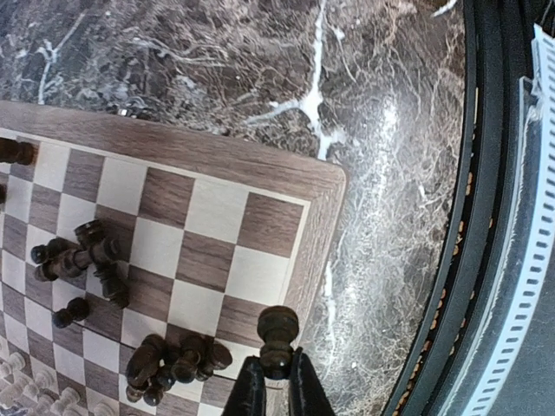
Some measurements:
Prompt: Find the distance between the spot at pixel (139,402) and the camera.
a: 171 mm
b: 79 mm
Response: a: 171 mm

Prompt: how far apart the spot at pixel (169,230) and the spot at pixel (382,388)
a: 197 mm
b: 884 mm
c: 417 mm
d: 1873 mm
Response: a: 197 mm

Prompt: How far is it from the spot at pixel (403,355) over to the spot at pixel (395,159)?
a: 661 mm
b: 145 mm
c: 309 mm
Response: b: 145 mm

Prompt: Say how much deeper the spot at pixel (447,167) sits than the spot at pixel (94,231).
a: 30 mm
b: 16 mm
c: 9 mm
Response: a: 30 mm

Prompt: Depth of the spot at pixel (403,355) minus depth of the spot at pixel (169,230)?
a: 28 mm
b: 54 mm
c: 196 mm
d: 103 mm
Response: a: 28 mm

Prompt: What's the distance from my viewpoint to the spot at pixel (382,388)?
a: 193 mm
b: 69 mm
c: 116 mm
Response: a: 193 mm

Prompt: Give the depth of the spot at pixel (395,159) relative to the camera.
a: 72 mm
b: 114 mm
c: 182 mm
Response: c: 182 mm

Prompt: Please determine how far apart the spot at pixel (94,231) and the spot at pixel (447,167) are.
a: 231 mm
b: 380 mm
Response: a: 231 mm

